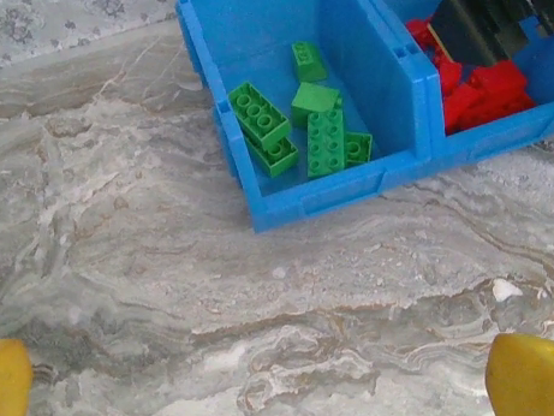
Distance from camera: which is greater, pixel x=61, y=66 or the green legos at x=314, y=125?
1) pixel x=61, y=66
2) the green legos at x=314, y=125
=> 1
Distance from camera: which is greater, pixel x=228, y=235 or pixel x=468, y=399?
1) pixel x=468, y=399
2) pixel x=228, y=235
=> 2
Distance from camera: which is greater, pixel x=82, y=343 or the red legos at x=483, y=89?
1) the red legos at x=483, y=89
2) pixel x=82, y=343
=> 1
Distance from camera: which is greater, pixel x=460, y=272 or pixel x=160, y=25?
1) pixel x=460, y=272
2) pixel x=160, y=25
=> 2
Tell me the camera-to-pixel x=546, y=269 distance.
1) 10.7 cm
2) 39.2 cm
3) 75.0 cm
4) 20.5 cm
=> 2
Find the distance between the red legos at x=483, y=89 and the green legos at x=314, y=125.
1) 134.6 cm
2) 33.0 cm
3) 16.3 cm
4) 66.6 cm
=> 3
